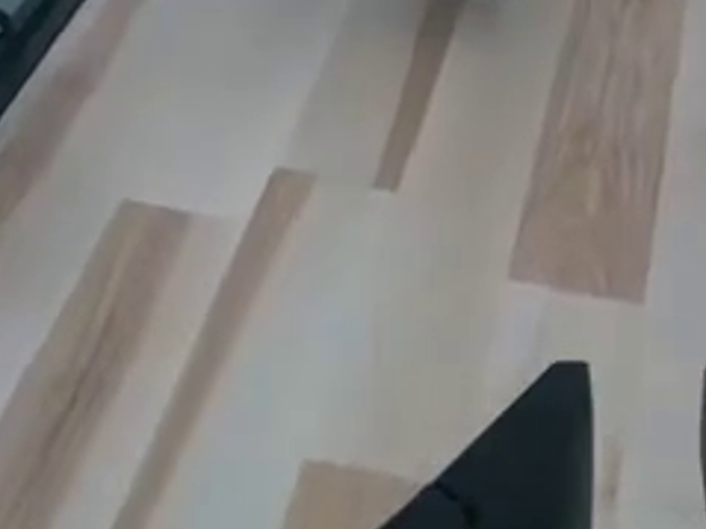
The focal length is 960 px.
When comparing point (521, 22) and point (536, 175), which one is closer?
point (536, 175)

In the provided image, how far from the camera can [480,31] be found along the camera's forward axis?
15.17 inches

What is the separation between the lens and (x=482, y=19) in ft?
1.279

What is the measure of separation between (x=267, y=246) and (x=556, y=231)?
9.7cm

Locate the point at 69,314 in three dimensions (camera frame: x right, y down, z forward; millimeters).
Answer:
(-85, 15, 321)

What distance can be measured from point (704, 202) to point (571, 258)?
0.183ft

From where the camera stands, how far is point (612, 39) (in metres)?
0.379

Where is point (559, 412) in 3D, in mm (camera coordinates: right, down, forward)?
(20, 14, 90)

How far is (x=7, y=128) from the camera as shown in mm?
369

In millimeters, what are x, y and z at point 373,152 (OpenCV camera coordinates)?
(9, -41, 352)

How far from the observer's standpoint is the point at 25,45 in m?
0.390

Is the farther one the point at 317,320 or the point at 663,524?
the point at 317,320

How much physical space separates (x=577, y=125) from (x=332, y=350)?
0.128 metres

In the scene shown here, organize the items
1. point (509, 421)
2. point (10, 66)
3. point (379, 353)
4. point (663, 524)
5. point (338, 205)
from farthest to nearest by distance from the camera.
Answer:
1. point (10, 66)
2. point (338, 205)
3. point (379, 353)
4. point (663, 524)
5. point (509, 421)

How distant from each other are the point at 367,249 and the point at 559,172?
0.248 feet

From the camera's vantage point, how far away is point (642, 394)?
287 mm

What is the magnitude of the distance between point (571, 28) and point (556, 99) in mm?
42

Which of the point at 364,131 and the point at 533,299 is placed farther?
the point at 364,131

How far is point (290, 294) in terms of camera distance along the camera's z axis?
319 mm

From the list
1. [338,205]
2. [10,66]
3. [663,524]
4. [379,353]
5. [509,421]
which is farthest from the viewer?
[10,66]

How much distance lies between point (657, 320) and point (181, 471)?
15.1cm

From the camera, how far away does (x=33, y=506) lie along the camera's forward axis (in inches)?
11.25

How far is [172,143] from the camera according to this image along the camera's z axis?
0.361 metres
